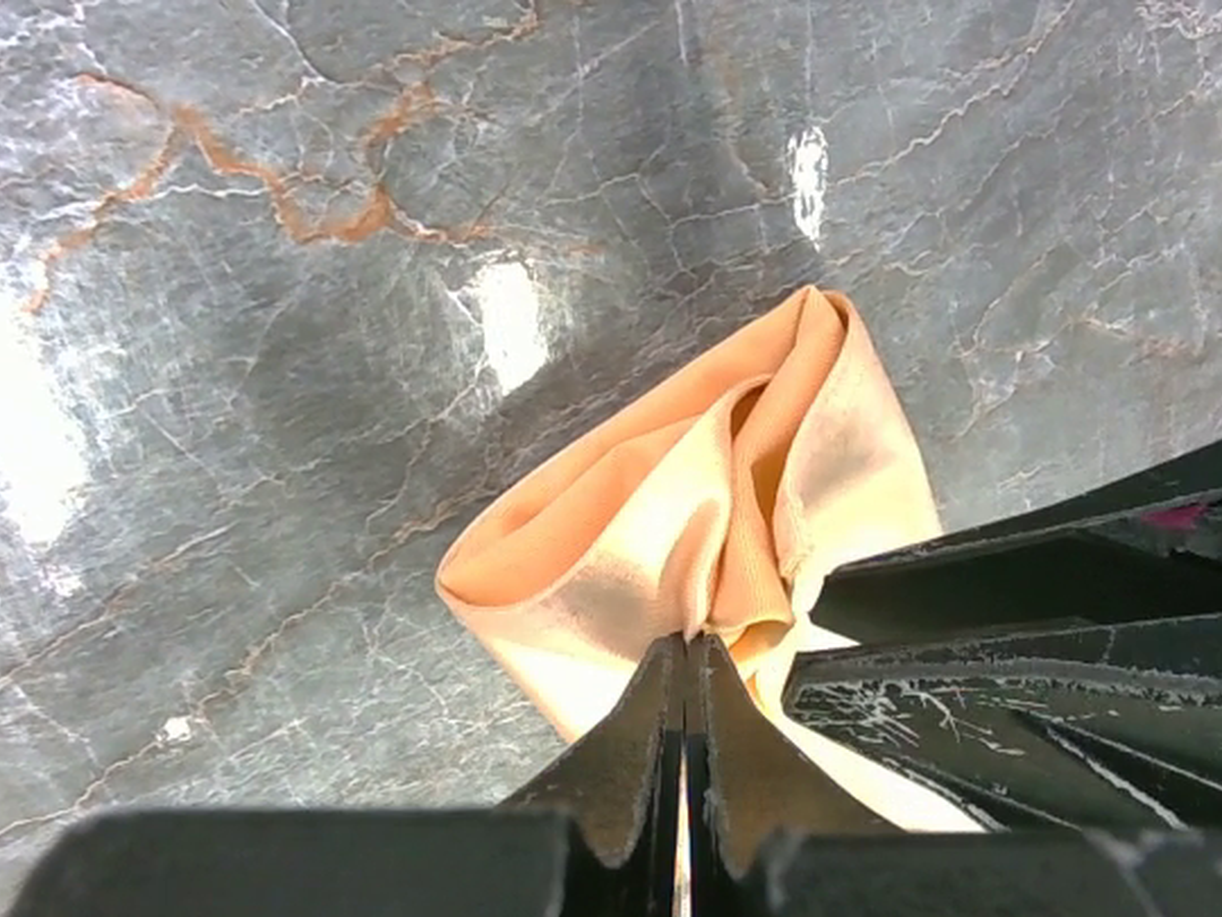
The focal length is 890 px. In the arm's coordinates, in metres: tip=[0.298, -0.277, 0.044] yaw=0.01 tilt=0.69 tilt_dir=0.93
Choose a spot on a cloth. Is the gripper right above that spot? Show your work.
Cloth: pixel (766, 469)
Where the gripper would land: (611, 586)
Error right in the picture ≈ 0.018 m
Error up in the picture ≈ 0.029 m
Picture right, in the arm's axes = (cos(yaw), sin(yaw)) = (cos(0.01), sin(0.01)) = (1.000, 0.010)
Picture up, in the arm's axes = (-sin(yaw), cos(yaw)) = (-0.010, 1.000)
Move = error right · picture right + error up · picture up = 0.018 · (1.000, 0.010) + 0.029 · (-0.010, 1.000) = (0.018, 0.029) m
Target = tip + move = (0.298, -0.277) + (0.018, 0.029) = (0.316, -0.248) m
Length of the move = √(0.018² + 0.029²) = 0.034 m
Lined up (within 0.02 m)? 0.034 ≥ 0.02, so no
